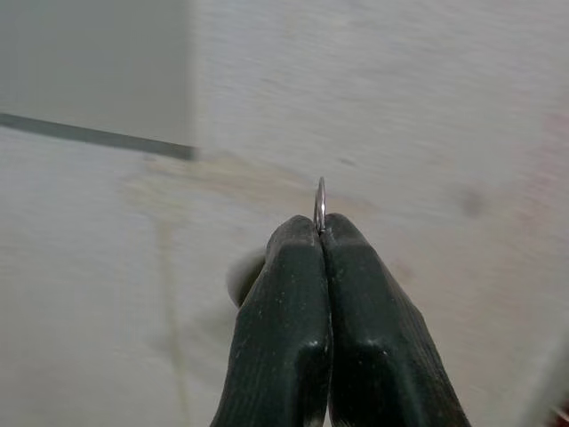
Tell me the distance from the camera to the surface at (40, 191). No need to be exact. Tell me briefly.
Looks like 280 mm.
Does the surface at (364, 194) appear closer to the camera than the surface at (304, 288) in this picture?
No.
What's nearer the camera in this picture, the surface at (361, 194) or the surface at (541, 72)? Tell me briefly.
The closer one is the surface at (541, 72).
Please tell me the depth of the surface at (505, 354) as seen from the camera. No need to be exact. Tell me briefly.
Around 242 mm.
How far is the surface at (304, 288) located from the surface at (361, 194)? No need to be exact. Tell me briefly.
Best guess: 161 mm.
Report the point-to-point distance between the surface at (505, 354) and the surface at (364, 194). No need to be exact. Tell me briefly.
Best guess: 150 mm.
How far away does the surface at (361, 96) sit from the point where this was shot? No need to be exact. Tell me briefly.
Close to 193 mm.
